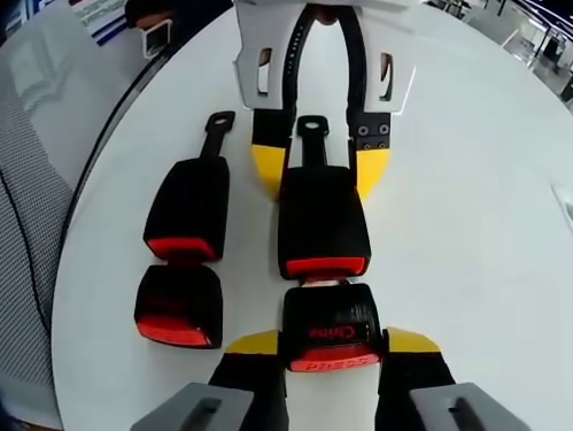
Distance from camera to pixel <138, 214>: does it exceed 10 in?
Answer: No.
what depth is pixel <356, 62> at
Round it.
Answer: About 4 in.
How far does pixel <242, 258> lie from the point of view of this shot? Round it.
Answer: About 6 in.
